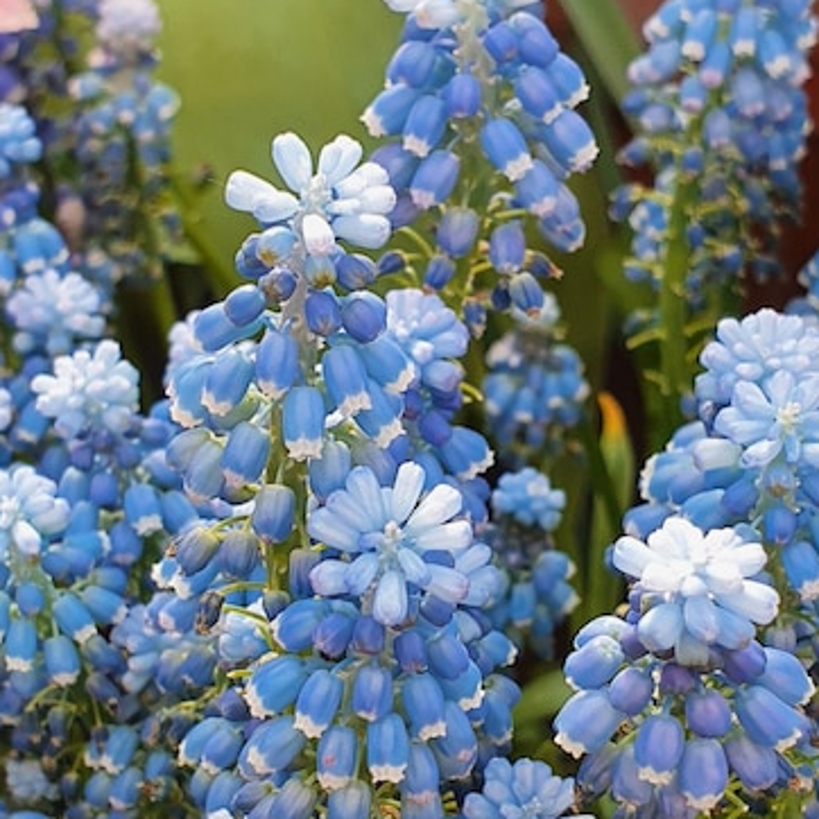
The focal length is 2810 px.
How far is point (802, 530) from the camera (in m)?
0.264
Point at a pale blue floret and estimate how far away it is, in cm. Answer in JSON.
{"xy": [320, 195], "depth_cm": 24.5}
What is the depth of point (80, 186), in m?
0.371
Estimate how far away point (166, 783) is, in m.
0.297
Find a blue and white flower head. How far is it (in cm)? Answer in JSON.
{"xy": [722, 102], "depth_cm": 33.5}
